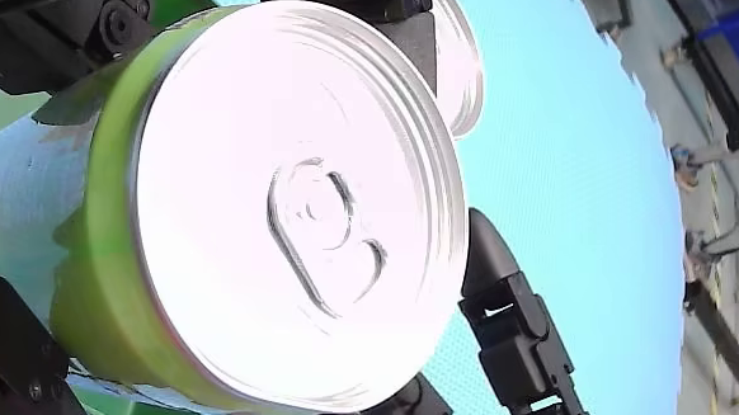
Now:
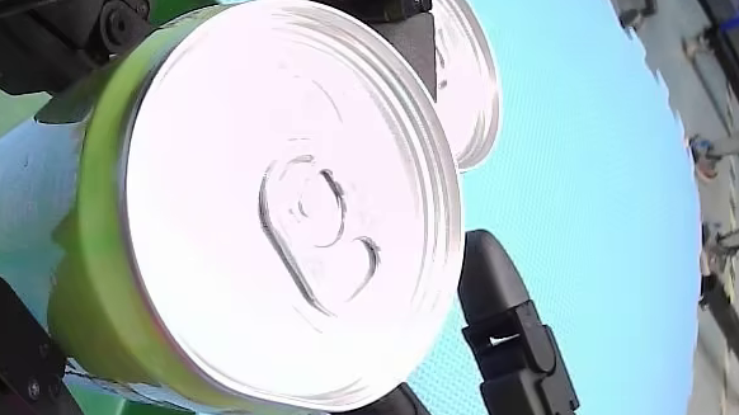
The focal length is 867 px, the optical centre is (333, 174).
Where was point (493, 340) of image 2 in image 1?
[488, 312]
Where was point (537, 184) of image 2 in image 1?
[521, 186]
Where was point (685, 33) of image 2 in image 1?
[662, 44]
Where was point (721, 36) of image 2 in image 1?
[699, 45]
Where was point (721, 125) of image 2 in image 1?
[701, 133]
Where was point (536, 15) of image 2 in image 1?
[514, 25]
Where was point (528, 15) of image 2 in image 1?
[507, 25]
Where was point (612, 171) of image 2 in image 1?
[593, 174]
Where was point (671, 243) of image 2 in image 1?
[653, 242]
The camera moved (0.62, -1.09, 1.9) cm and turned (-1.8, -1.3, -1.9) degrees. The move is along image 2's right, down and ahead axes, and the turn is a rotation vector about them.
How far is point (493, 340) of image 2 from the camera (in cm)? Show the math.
In image 1: (488, 312)
Lens distortion: small
With the camera's turn undone = (488, 312) rotated by (1.8, 1.3, 1.9) degrees = (503, 290)
Shift in y = 290 - 340 = -50 px
Pixels from centre = 290 - 174 = 116 px
Depth = (focal length * move down - pixels from centre * move ahead) / shift = (867 * (-1.09) - 116 * 1.9) / (-50) = (-945.03 - 220.4) / (-50) = -1165.43 / (-50) = 23.3 cm
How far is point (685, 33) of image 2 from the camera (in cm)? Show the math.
In image 1: (662, 44)
Lens distortion: too large to triangulate
Depth ~ 237.7 cm
